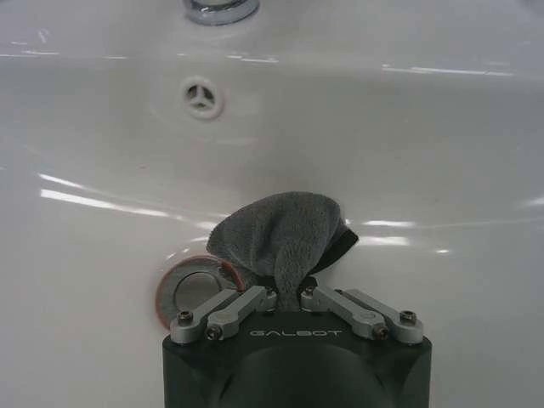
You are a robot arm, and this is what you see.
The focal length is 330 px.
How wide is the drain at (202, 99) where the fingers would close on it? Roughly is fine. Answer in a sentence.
A gripper closing on the drain at (202, 99) needs an opening of about 26 mm.
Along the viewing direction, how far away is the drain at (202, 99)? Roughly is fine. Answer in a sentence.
The estimated depth of the drain at (202, 99) from the camera is 212 mm.
